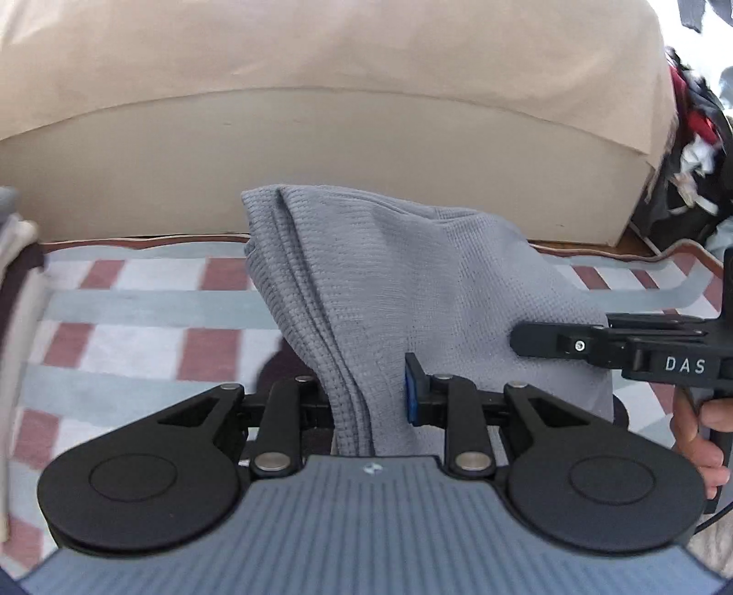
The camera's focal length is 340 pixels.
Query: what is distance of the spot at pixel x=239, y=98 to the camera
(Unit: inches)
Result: around 14.0 inches
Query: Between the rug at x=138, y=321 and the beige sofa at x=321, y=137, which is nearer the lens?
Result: the rug
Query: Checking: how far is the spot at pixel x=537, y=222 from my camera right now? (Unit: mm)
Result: around 549 millimeters
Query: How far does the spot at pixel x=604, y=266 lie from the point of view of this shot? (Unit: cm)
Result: around 58.3 centimeters
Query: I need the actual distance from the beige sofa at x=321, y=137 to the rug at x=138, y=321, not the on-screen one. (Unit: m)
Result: around 0.335 meters
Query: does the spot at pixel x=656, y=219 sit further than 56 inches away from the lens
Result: no
